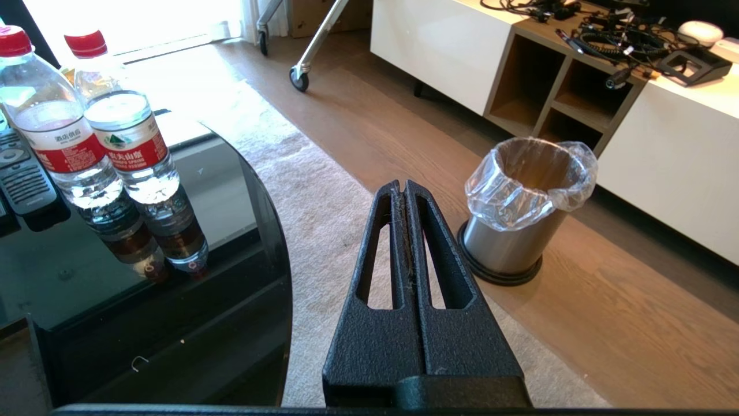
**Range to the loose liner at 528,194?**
73.7 centimeters

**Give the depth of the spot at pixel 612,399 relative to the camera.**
79.0 centimeters

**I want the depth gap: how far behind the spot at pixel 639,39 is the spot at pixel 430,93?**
64.0 centimeters

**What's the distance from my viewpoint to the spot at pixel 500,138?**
141.4 centimeters

